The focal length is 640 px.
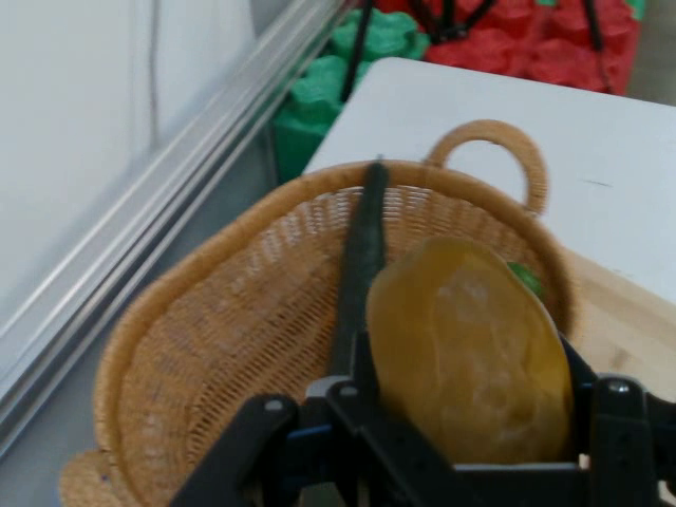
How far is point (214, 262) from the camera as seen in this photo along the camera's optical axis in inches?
19.63

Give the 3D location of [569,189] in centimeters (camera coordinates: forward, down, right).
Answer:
(65.0, -6.4, 23.4)

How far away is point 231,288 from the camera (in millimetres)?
516

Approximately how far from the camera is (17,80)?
1.814ft

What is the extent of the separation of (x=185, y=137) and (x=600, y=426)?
72.1 centimetres

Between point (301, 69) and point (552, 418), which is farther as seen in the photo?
point (301, 69)

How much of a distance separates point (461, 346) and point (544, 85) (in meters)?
0.71

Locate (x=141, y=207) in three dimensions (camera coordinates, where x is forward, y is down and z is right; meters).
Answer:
(0.690, -0.049, -0.212)

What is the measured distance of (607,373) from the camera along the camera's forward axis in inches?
19.30

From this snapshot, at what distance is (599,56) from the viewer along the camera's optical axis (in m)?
1.08

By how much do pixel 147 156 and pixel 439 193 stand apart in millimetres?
375

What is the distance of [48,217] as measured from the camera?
623 millimetres

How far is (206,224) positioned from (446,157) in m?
0.45

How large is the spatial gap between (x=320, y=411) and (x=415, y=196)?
16.90 inches

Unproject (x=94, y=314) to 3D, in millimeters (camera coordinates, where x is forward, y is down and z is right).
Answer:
(620, 59, -235)

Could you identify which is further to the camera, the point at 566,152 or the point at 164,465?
the point at 566,152

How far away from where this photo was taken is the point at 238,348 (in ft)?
1.66

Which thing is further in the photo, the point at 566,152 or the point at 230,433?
the point at 566,152

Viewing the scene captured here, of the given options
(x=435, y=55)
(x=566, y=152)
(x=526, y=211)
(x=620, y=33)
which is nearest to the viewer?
(x=526, y=211)

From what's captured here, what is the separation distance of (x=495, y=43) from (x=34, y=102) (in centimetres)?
75.1

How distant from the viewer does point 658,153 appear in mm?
683

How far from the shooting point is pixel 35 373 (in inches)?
22.12

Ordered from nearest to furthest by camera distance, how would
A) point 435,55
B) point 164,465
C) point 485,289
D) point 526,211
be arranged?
point 485,289
point 164,465
point 526,211
point 435,55
